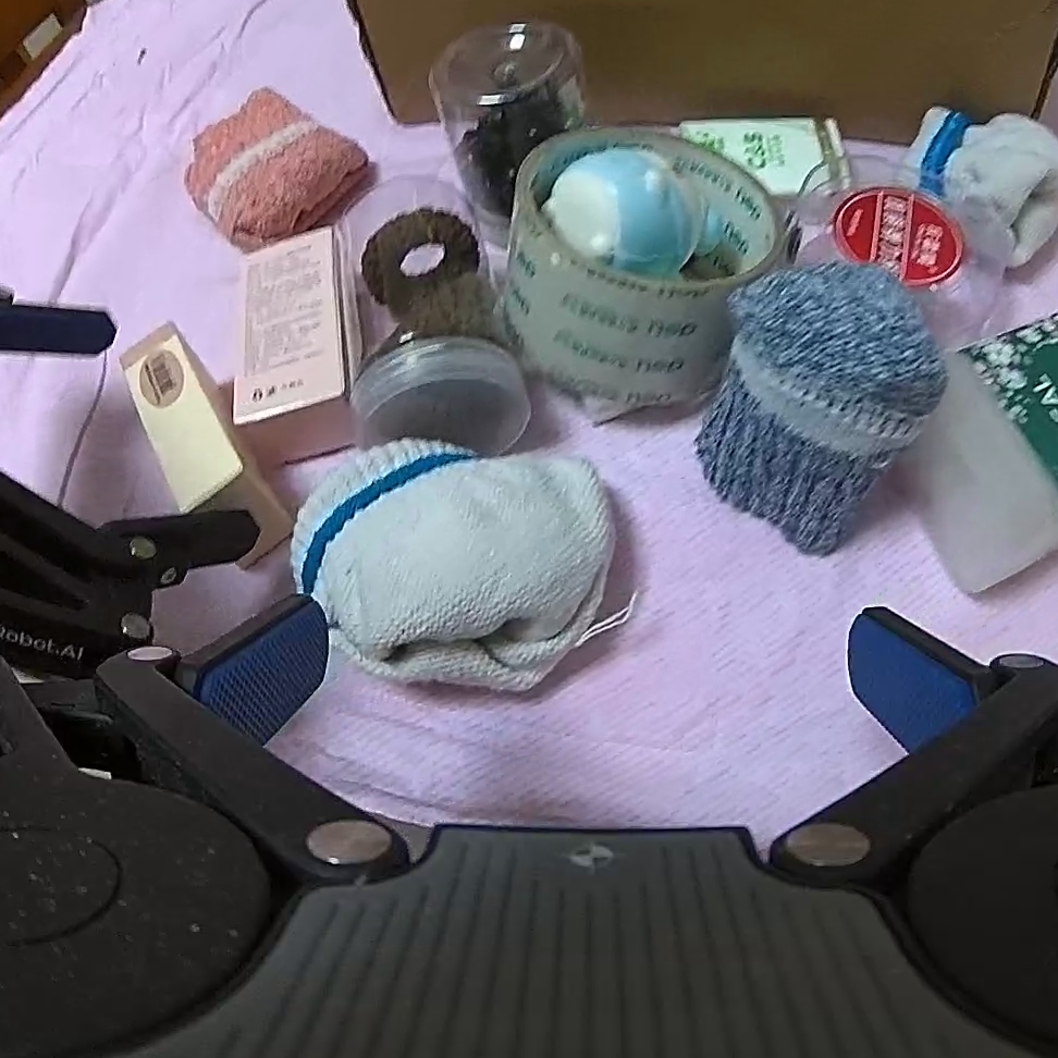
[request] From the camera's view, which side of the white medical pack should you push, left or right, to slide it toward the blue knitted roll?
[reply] Right.
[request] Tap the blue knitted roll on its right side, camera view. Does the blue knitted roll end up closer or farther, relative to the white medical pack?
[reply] Farther.
